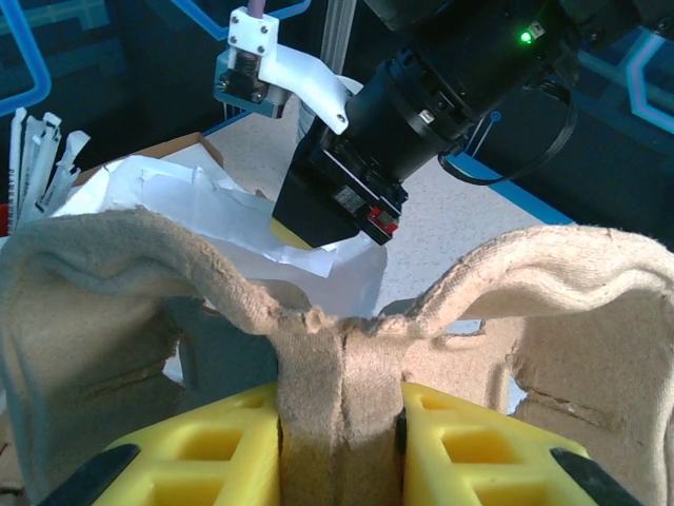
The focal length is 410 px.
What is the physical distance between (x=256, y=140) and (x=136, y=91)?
0.206 meters

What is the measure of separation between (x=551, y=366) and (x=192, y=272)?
0.116 meters

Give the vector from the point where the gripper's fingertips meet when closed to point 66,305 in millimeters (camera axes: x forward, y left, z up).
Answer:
(6, 67, 21)

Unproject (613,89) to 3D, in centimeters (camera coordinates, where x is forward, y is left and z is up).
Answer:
(60.6, -41.4, 24.4)

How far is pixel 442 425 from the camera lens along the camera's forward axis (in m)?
0.069

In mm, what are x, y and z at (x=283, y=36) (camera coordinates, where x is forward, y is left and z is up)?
(748, 98, 397)

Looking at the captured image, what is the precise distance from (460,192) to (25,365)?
0.716 m

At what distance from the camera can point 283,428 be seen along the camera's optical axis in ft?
0.234

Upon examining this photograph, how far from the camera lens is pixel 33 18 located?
433mm

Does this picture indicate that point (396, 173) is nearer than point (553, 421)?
No

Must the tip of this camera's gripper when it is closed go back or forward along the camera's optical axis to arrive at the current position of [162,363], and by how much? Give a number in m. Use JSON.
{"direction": "forward", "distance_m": 0.029}

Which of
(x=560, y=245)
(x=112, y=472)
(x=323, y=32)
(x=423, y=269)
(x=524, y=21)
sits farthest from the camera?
(x=323, y=32)

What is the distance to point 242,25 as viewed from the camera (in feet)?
0.629

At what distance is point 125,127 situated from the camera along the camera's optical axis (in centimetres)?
59.7

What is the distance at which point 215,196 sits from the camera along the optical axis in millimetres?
308

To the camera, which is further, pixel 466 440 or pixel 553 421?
pixel 553 421

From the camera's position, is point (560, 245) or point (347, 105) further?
point (347, 105)

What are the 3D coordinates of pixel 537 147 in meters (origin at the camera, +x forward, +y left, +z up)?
(0.724, -0.357, 0.187)

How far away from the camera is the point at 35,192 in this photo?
0.390 m

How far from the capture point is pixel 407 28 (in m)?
0.189

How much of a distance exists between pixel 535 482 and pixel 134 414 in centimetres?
10.8

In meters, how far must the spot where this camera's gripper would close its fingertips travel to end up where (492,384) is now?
0.064

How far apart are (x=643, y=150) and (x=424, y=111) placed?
608 mm

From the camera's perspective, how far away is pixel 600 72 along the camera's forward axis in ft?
1.984

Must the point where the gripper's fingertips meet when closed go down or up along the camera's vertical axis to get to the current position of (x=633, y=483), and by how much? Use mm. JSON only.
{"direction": "down", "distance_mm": 32}

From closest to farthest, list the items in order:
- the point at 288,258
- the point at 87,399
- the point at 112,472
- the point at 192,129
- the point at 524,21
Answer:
the point at 112,472 → the point at 87,399 → the point at 524,21 → the point at 288,258 → the point at 192,129

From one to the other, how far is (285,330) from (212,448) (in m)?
0.024
